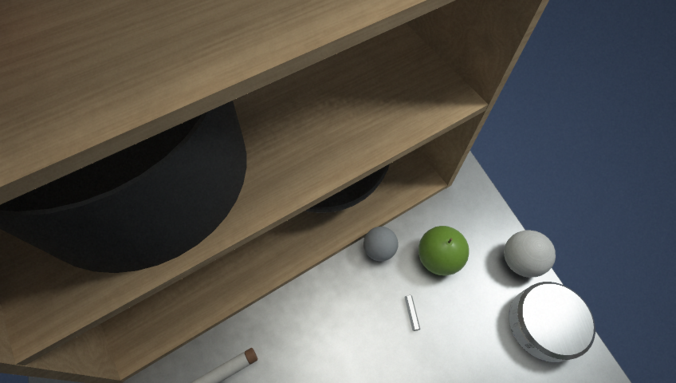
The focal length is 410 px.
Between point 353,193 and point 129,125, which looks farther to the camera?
point 353,193

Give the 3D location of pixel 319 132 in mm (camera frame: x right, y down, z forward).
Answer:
(-18, -57, 398)

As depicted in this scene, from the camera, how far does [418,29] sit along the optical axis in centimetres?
45.6

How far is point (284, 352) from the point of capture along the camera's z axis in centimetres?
47.0

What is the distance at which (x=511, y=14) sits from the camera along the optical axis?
1.120ft

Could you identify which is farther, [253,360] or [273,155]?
[253,360]

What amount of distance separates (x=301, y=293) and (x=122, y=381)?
216 mm

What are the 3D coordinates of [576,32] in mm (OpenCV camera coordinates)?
(1201, -800, 2074)

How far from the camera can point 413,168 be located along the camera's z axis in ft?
1.892

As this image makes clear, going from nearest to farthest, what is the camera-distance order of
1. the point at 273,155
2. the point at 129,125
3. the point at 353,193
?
the point at 129,125
the point at 273,155
the point at 353,193

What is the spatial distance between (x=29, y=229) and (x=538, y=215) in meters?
1.652

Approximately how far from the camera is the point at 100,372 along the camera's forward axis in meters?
0.413

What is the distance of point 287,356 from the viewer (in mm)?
469

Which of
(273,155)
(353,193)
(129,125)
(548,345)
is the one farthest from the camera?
(353,193)

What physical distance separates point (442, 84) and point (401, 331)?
28.2cm

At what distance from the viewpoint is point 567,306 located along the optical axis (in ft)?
1.523

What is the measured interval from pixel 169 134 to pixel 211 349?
9.79 inches

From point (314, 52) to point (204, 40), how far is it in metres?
0.059

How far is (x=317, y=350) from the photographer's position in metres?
0.472

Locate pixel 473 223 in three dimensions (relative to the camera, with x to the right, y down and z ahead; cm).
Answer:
(18.1, 4.3, 54.9)

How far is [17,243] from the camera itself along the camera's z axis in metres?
0.341

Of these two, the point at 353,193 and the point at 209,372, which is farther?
the point at 353,193

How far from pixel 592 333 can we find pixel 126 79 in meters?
0.502
